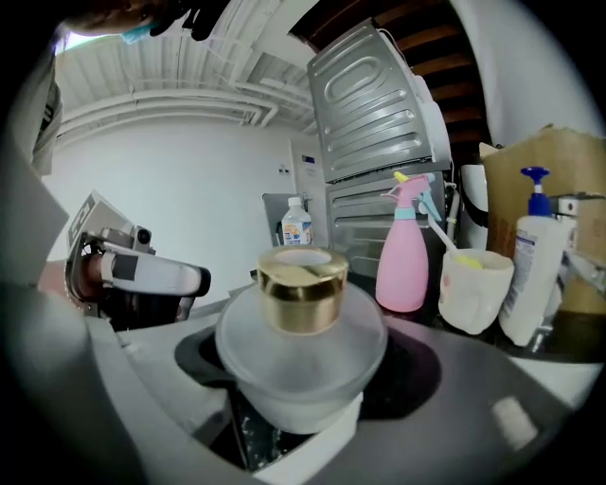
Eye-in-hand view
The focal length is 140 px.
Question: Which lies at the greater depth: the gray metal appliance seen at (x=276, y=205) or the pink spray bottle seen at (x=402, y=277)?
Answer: The gray metal appliance

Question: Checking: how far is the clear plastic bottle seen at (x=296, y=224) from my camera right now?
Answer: 32.2 cm

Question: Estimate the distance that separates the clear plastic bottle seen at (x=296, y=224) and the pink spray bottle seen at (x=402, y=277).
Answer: 23.2 cm

